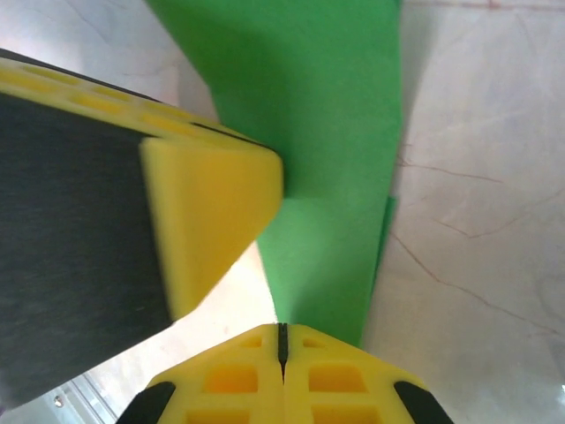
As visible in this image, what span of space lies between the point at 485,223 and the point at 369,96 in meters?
0.033

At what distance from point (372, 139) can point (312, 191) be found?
0.019m

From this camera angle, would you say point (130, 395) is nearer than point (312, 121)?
No

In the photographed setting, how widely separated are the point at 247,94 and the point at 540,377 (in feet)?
0.290

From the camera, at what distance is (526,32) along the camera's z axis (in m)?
0.054

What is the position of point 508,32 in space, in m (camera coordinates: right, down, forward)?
(0.037, -0.029, 0.055)

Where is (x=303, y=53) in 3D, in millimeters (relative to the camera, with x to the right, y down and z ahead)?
(5, -34, 74)

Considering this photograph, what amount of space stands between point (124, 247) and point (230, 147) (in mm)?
27

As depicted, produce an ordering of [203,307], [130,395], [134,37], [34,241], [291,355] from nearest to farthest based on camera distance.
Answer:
1. [34,241]
2. [291,355]
3. [134,37]
4. [203,307]
5. [130,395]

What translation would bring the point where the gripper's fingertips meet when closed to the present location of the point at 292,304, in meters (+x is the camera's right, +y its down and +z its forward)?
(0.003, -0.009, 0.007)

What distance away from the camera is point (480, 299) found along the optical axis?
0.070 meters

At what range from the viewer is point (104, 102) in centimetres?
6.5

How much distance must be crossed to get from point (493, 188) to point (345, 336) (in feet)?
0.172

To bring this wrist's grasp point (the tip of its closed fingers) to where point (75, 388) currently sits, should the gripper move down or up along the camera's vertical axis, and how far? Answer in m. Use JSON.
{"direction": "down", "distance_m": 0.102}

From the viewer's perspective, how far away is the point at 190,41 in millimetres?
85

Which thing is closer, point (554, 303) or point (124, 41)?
point (554, 303)

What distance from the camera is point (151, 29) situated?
103mm

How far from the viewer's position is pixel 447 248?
0.232 feet

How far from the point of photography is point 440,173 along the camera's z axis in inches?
2.65

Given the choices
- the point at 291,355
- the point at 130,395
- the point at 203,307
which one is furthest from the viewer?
the point at 130,395

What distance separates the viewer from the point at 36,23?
14.2 cm

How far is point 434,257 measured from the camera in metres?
0.073

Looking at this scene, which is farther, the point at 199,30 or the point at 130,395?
the point at 130,395

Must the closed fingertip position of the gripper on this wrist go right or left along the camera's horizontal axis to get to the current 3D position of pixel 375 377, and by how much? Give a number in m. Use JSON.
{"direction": "right", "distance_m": 0.017}

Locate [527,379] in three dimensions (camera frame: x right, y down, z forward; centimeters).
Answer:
(5.0, 3.3, 6.9)

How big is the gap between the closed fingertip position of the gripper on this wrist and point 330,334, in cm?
1.3

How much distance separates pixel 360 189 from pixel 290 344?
0.038 m
